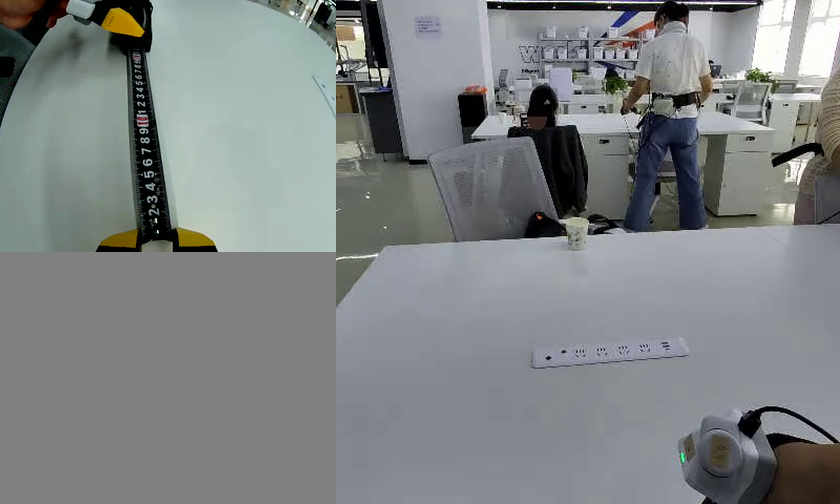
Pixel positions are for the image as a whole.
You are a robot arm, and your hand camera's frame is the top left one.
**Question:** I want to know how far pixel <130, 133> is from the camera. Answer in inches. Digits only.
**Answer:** 5.6

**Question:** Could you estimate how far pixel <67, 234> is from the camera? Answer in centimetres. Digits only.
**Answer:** 10.6

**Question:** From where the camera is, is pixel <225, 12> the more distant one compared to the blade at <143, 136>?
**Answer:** yes

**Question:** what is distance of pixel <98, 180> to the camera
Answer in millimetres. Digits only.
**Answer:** 134

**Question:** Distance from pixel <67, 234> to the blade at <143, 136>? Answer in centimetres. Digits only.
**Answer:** 11.8

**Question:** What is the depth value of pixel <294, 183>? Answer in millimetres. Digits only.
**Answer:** 142

